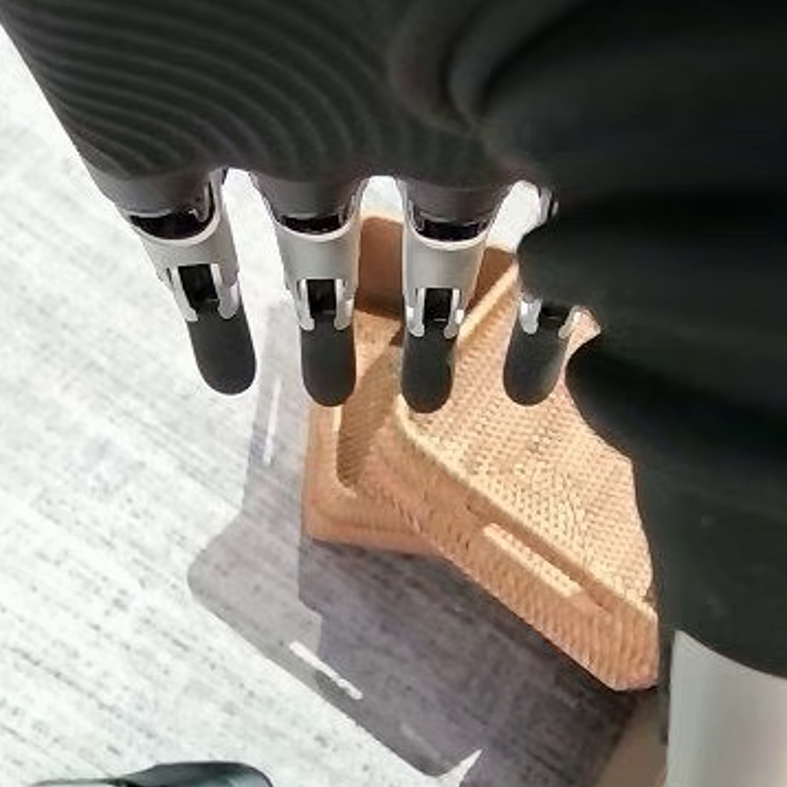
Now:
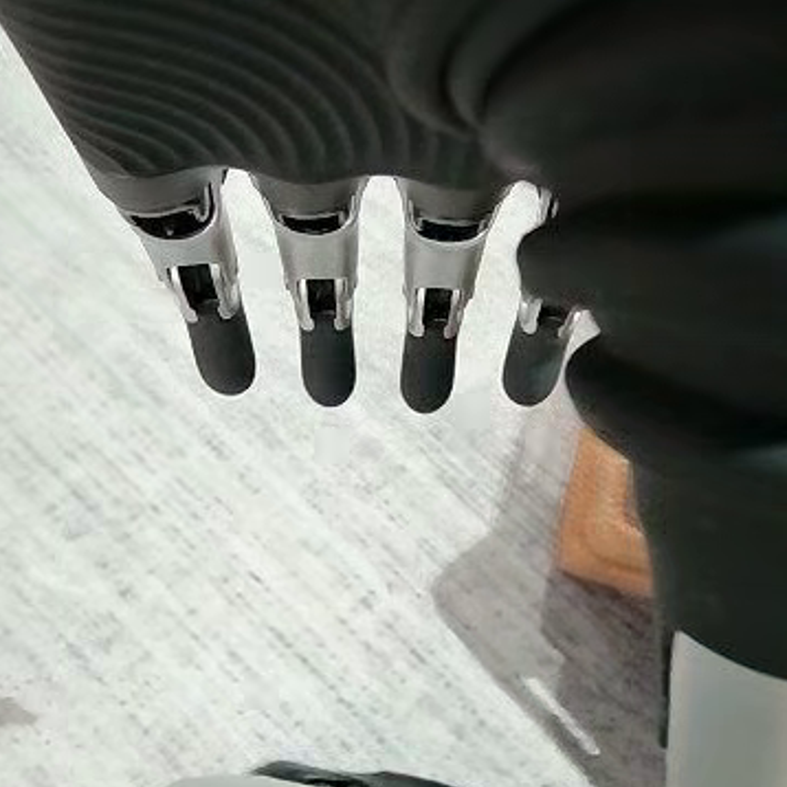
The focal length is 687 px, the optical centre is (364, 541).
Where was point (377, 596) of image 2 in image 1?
[129, 595]
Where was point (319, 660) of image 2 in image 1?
[74, 671]
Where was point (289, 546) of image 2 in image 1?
[22, 560]
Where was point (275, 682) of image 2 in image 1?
[28, 703]
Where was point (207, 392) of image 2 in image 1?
out of view
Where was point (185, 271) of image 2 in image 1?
on the gripper
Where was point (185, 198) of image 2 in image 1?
on the gripper
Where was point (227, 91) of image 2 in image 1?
on the gripper
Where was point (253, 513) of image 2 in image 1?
out of view
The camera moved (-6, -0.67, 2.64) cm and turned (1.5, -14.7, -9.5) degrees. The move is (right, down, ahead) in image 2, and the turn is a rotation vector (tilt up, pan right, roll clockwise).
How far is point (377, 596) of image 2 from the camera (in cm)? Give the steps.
Same point in image 1: (129, 595)
Lens distortion: small
Without the rotation = (129, 595) rotated by (-1.5, 14.7, 9.5) degrees = (306, 586)
Disparity in x = 306 − 377 = -71 px
Pixels from centre = 306 − 364 = -58 px
Depth = (focal length × move right − pixels from centre × move ahead) / disparity = (687 × (-6) − (-58) × 2.64) / (-71) = (-4122 − (-153.12)) / (-71) = -3968.88 / (-71) = 55.9 cm
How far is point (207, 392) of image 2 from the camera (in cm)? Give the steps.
Same point in image 1: out of view, so can't triangulate
Depth ≈ 60.4 cm
